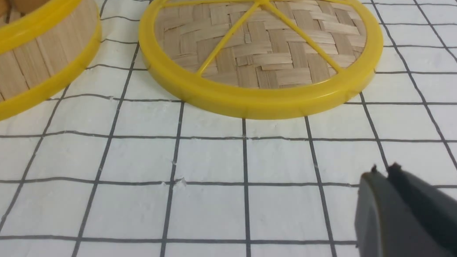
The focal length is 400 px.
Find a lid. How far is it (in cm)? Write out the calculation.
Location: (261, 44)
Edge pixels: (140, 44), (383, 44)
Span in pixels = 383 - 140 = 243 px
Actual span ≈ 21.3 cm
Distance from the camera = focal length * actual span / span in pixels = 400 * 21.3 / 243 = 35.1 cm
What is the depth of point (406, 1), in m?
0.433
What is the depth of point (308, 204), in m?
0.258
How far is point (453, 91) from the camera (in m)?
0.331
